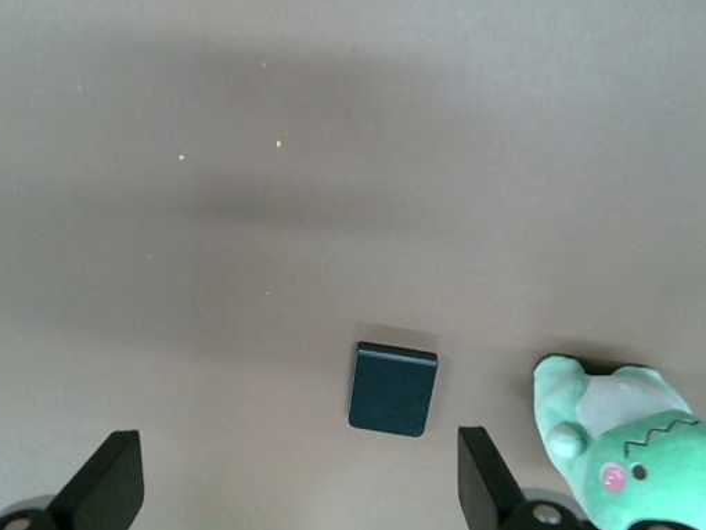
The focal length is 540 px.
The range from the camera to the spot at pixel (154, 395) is 0.528 meters.
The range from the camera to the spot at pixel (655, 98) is 0.381 meters.
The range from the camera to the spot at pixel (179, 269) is 0.472 meters.
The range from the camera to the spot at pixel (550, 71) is 0.381 meters.
